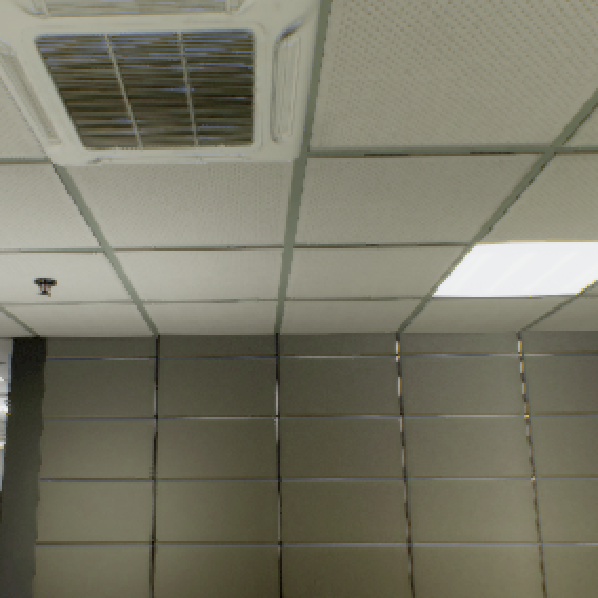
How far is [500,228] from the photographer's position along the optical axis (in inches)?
143

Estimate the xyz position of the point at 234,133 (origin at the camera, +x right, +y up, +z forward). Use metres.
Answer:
(-0.25, 0.60, 2.49)

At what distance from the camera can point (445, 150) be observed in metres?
2.84

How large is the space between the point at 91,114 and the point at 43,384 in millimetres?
3606

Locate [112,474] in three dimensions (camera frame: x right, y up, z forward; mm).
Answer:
(-1513, -1422, 5215)

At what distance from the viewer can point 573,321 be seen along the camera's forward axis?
549 centimetres

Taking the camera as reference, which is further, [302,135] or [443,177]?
[443,177]

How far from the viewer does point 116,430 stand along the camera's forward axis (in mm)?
5318

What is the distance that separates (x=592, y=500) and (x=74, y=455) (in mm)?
4117

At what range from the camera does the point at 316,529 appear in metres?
5.21

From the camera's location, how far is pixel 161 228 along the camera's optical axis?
342 centimetres

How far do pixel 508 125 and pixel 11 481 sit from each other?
4463 mm

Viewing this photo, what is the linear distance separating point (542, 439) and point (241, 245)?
10.6 ft

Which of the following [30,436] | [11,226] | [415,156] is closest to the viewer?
[415,156]

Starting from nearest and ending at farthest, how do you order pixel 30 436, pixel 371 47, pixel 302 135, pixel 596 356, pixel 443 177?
pixel 371 47, pixel 302 135, pixel 443 177, pixel 30 436, pixel 596 356

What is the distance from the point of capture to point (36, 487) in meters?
5.11

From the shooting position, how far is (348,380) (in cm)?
558

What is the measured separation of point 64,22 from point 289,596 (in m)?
4.44

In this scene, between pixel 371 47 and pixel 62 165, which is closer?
pixel 371 47

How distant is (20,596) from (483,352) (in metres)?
4.18

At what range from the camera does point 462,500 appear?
17.6 ft

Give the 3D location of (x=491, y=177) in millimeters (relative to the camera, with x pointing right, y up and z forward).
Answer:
(816, 512, 3067)
